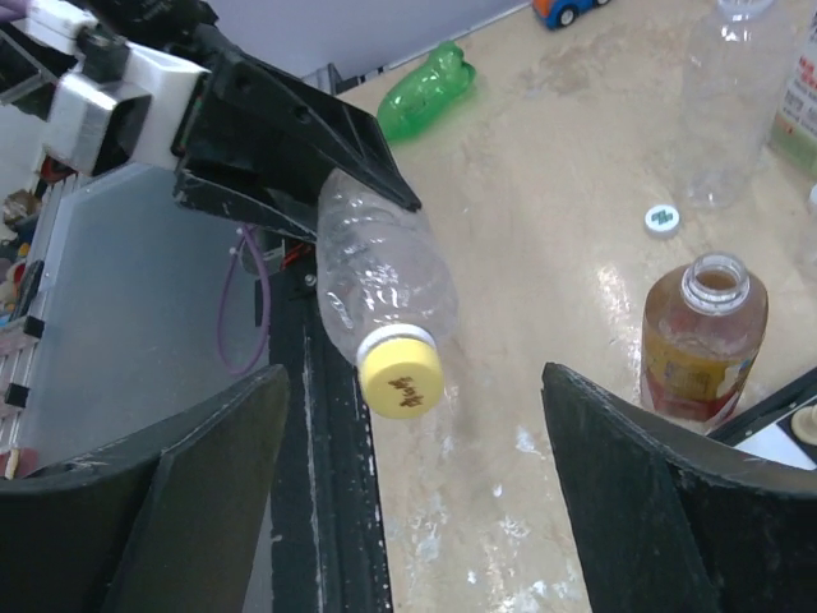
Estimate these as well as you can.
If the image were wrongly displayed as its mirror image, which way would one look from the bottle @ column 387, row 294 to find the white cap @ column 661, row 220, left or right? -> left
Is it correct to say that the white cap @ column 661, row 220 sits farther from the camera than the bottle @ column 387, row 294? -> yes
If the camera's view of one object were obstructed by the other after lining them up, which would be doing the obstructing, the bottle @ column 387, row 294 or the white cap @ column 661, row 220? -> the bottle
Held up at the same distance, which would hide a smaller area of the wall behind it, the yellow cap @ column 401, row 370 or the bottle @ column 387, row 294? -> the yellow cap
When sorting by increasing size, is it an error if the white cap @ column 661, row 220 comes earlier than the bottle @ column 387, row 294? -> no
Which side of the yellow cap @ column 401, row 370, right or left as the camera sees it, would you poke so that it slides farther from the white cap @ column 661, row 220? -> right
